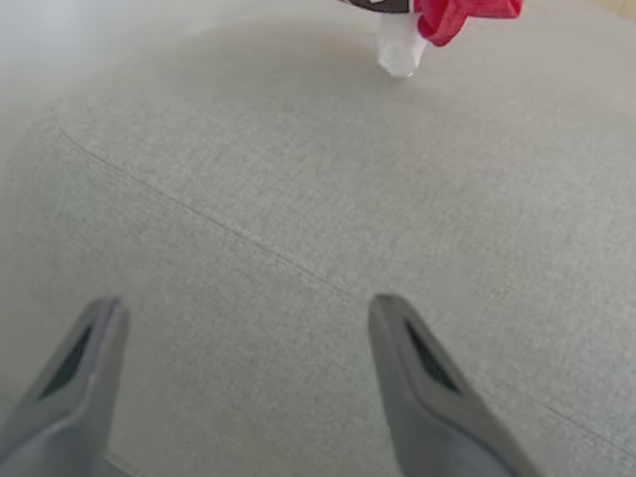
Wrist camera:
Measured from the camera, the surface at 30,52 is 63.4 cm away.
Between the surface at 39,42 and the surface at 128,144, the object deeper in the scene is the surface at 39,42.
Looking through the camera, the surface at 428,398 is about 8.3 cm away.
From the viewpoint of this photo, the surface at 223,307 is 33.5 cm away.
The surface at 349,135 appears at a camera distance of 40.5 cm.
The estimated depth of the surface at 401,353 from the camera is 9.2 cm.
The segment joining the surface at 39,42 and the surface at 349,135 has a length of 43.1 cm.
